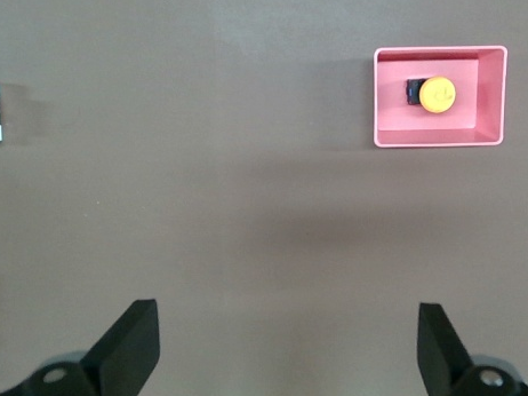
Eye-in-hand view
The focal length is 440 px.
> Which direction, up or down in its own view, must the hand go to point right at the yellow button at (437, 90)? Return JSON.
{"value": "up"}
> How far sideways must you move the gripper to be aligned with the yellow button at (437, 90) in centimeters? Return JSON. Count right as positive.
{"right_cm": 13.7}
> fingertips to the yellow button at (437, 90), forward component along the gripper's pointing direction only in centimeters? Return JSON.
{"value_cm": 31.9}
